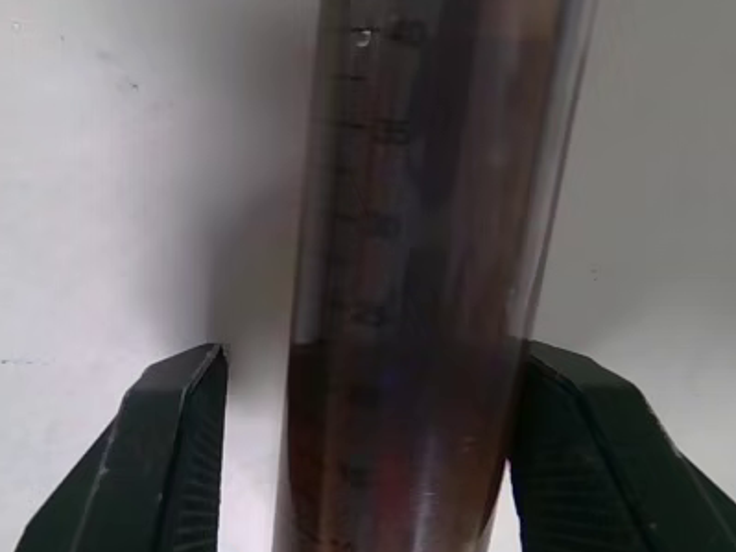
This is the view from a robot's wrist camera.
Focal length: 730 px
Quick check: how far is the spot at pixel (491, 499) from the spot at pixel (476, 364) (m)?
0.022 m
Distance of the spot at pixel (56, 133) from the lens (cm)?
9.5 cm
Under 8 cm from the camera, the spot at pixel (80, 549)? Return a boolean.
true
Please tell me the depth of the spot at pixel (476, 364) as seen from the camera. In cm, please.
7.8 cm
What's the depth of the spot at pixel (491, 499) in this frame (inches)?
3.5 in
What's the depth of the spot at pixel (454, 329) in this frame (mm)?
76 mm
